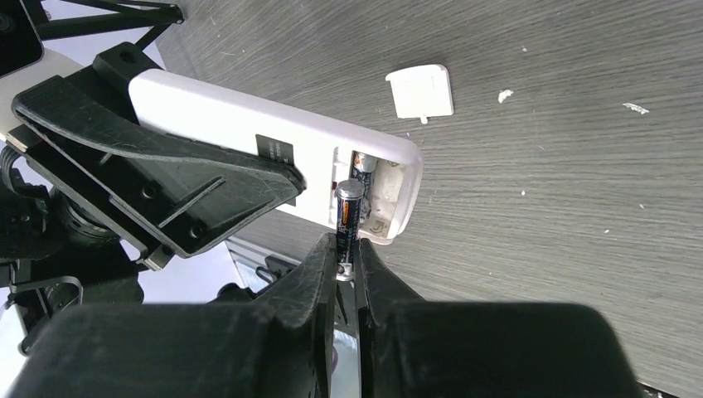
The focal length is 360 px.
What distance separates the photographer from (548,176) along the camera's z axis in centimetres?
21.2

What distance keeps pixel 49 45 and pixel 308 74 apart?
1.683ft

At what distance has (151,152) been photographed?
15.3 cm

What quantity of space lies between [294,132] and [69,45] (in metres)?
0.666

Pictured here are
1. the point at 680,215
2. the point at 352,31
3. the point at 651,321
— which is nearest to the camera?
the point at 680,215

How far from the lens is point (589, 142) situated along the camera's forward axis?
7.43 inches

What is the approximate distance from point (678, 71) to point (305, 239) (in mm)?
415

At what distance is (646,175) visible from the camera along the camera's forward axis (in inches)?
6.93

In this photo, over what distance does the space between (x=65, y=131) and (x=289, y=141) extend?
0.095 m

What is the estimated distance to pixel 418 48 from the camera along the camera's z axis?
24.1 cm

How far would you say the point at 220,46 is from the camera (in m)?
0.443

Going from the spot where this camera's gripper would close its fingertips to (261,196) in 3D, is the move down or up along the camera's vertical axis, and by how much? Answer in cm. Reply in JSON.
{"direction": "up", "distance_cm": 1.9}

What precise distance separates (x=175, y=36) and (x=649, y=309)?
62.7 cm

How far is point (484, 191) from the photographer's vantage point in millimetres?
250

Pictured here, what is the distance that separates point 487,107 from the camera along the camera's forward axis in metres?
0.222

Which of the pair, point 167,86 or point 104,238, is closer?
point 167,86

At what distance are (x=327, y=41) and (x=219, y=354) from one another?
1.012 feet

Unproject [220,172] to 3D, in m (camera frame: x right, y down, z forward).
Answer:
(-0.059, -0.012, 0.159)

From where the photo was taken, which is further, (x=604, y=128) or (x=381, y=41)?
(x=381, y=41)

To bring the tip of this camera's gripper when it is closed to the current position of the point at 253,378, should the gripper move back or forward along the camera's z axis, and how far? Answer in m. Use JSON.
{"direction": "back", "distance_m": 0.116}

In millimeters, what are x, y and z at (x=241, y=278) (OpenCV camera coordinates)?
(-260, 181, 830)

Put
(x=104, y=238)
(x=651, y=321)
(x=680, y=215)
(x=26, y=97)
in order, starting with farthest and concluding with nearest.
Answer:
(x=104, y=238)
(x=651, y=321)
(x=680, y=215)
(x=26, y=97)

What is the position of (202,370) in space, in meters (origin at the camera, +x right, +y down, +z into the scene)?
(-0.013, 0.014, 0.030)

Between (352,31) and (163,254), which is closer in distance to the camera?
(163,254)

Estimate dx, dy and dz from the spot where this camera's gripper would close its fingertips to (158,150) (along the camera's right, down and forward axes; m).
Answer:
(-0.081, -0.038, 0.005)

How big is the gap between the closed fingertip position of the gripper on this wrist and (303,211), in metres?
0.031

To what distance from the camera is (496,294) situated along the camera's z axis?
0.282m
